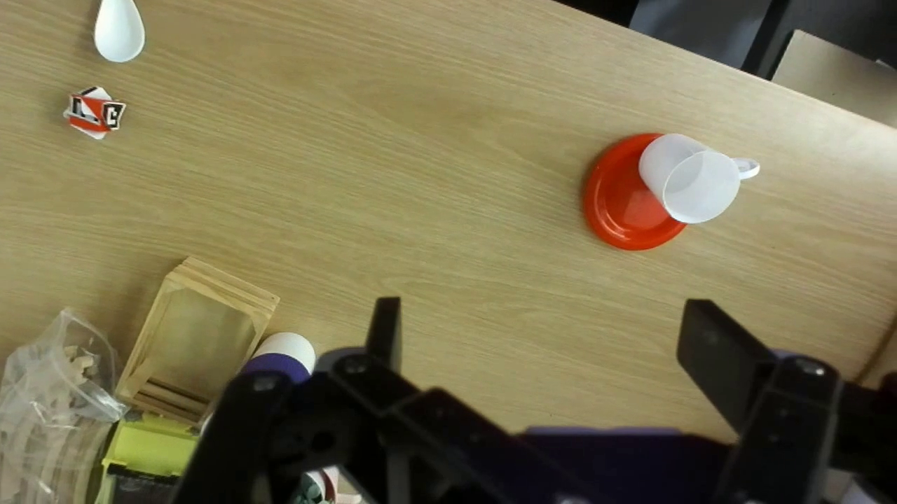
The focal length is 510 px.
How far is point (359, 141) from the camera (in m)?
0.554
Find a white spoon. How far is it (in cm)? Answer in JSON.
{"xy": [118, 33], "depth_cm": 49.7}
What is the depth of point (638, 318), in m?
0.652
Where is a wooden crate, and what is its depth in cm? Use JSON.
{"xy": [222, 281], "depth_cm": 57.1}
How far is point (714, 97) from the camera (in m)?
0.577
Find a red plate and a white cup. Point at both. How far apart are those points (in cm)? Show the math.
Red plate: at (623, 211), depth ≈ 59.6 cm
White cup: at (689, 178), depth ≈ 51.2 cm
Offset across the image ≈ 4.6 cm
Depth offset = 59.6 - 51.2 = 8.4 cm
Total distance = √(offset across the image² + depth offset²) = √(4.6² + 8.4²) = 9.6 cm
